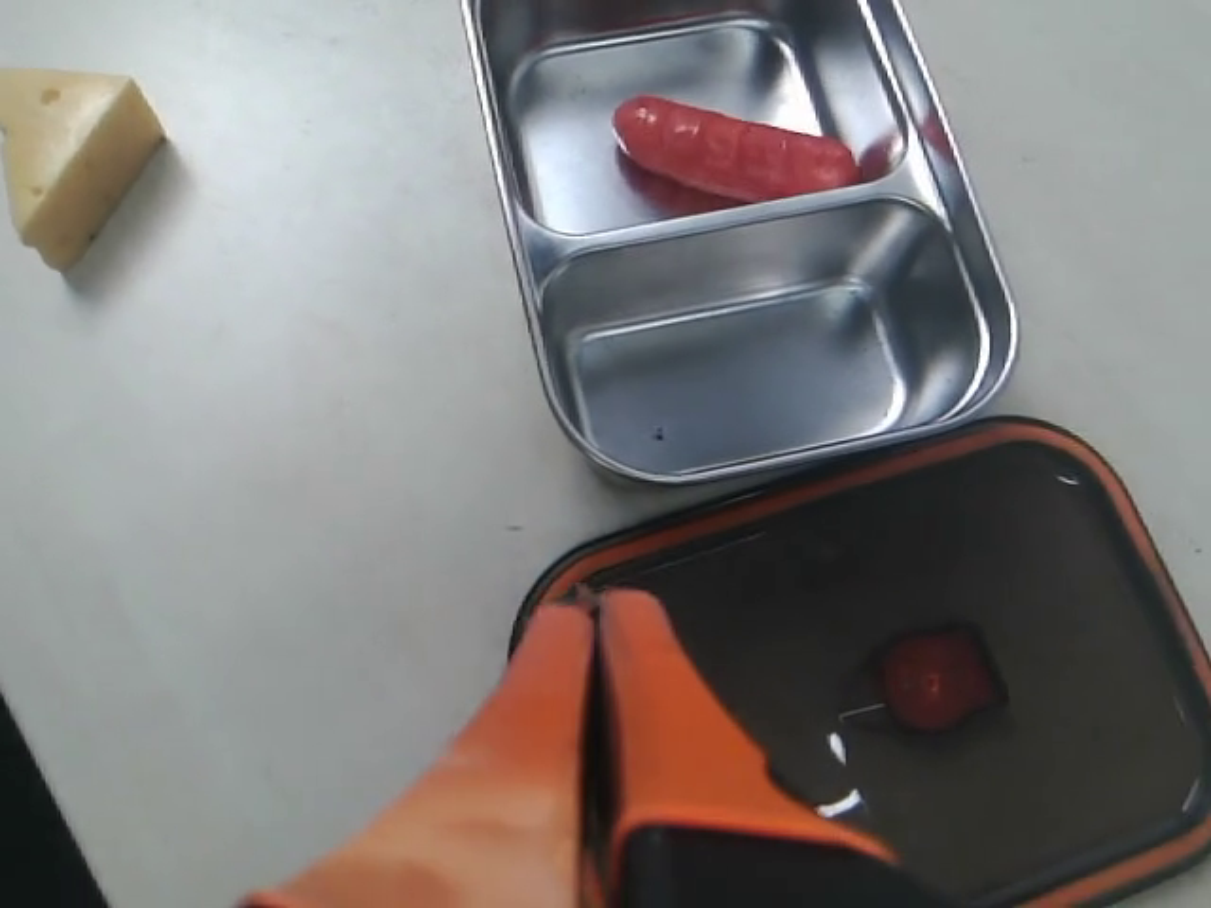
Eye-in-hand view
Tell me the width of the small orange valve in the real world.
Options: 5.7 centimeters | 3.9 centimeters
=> 3.9 centimeters
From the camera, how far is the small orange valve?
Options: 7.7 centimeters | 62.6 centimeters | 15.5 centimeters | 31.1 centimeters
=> 31.1 centimeters
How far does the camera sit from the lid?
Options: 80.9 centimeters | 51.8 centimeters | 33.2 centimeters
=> 33.2 centimeters
